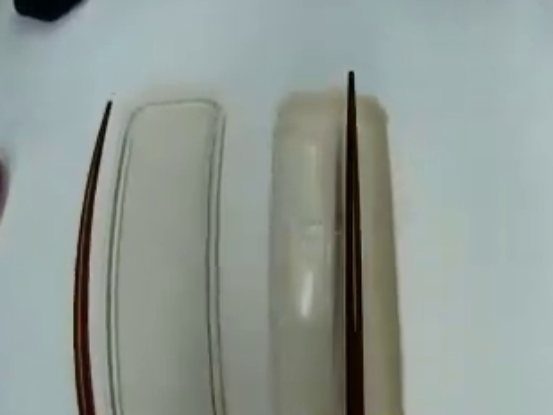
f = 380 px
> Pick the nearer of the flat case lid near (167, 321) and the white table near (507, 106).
The flat case lid is in front.
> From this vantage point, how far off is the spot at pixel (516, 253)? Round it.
It's about 17 centimeters away.
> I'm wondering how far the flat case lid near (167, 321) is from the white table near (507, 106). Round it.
My estimate is 23 centimeters.
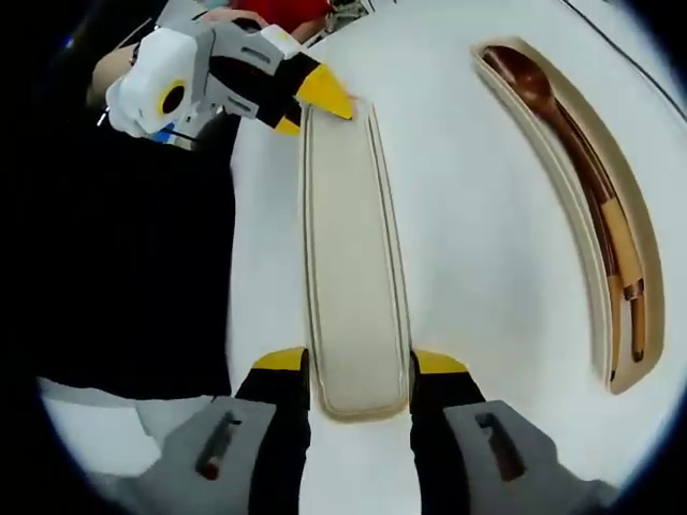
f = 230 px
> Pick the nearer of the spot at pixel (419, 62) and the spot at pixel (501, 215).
The spot at pixel (501, 215) is in front.
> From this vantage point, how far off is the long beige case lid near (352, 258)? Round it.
It's about 13 centimeters away.
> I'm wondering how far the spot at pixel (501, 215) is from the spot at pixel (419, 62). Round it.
My estimate is 16 centimeters.
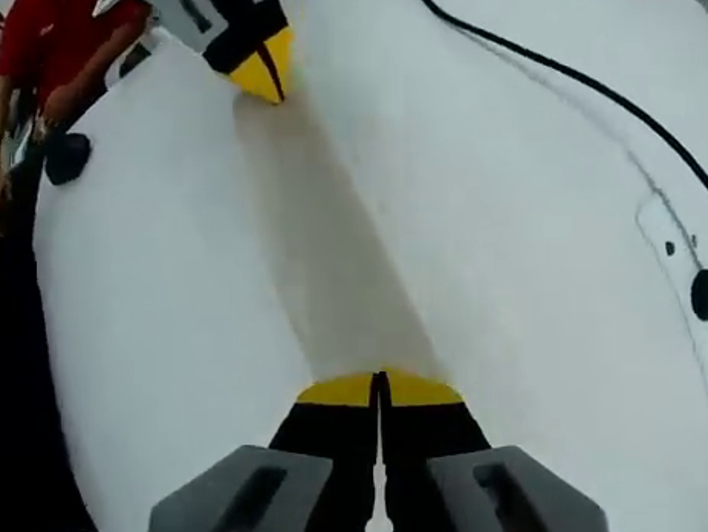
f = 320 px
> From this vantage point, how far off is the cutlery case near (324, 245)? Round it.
It's about 19 centimeters away.
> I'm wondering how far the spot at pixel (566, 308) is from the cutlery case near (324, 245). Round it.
My estimate is 15 centimeters.
